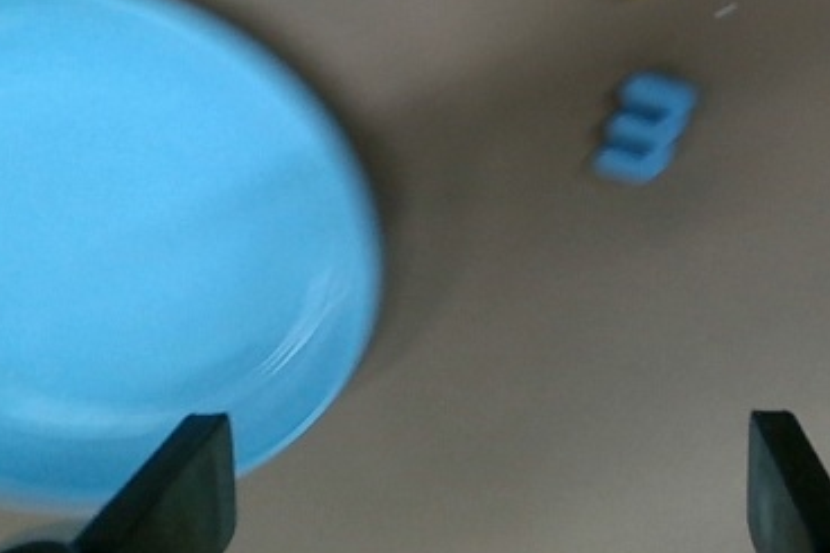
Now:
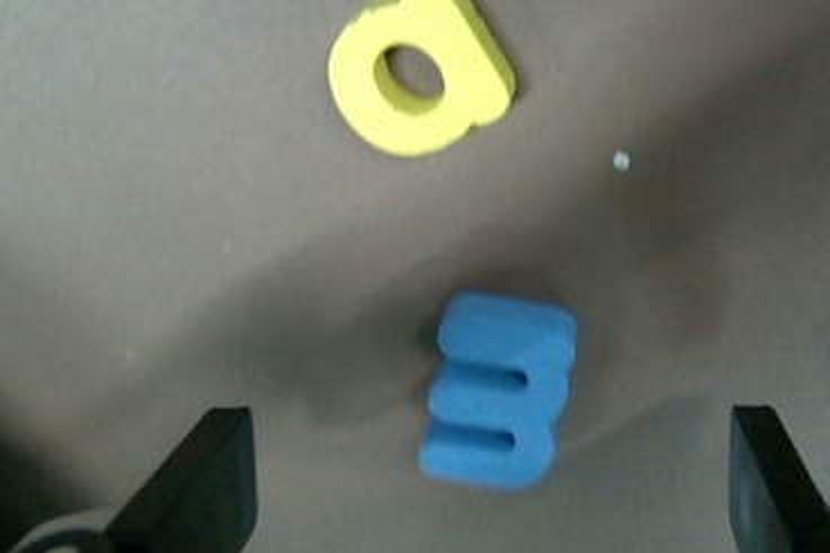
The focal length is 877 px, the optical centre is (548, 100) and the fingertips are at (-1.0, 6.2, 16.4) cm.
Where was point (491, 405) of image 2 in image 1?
[639, 131]
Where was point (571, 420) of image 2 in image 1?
[682, 142]
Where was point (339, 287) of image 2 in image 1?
[573, 63]
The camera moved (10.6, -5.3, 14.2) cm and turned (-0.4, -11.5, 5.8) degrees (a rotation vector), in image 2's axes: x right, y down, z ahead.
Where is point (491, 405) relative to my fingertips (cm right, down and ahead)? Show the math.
In image 1: (639, 131)
Lens distortion: small
Corrected for the turn = (639, 131) rotated by (0.4, 11.5, -5.8) degrees = (825, 107)
Disparity in x = 825 - 491 = 334 px
Pixels from centre = 825 - 548 = 277 px
Depth = (focal length * move right - pixels from centre * move ahead) / disparity = (877 * 10.6 - 277 * 14.2) / 334 = (9296.2 - 3933.4) / 334 = 5362.8 / 334 = 16.1 cm
Right of the camera = (x - centre x) * depth / focal length = (491 - 548) * 16.1 / 877 = -1.0 cm
Down from the camera = (y - centre y) * depth / focal length = (405 - 100) * 16.1 / 877 = 5.6 cm
From the fingertips = (right, down, depth) - fingertips = (-1.0, 5.6, 16.1) - (-1.0, 6.2, 16.4) = (0.0, -0.6, -0.3) cm
Between the fingers? yes
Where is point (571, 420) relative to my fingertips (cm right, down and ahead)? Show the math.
In image 1: (682, 142)
Lens distortion: small
Corrected for the turn = (682, 142) rotated by (0.4, 11.5, -5.8) degrees = (874, 114)
Disparity in y = 114 - 420 = -306 px
Pixels from centre = 114 - 100 = 14 px
Depth = (focal length * move down - pixels from centre * move ahead) / disparity = (877 * (-5.3) - 14 * 14.2) / (-306) = (-4648.1 - 198.8) / (-306) = -4846.9 / (-306) = 15.8 cm
Right of the camera = (x - centre x) * depth / focal length = (571 - 548) * 15.8 / 877 = 0.4 cm
Down from the camera = (y - centre y) * depth / focal length = (420 - 100) * 15.8 / 877 = 5.8 cm
From the fingertips = (right, down, depth) - fingertips = (0.4, 5.8, 15.8) - (-1.0, 6.2, 16.4) = (1.4, -0.4, -0.6) cm
Between the fingers? yes
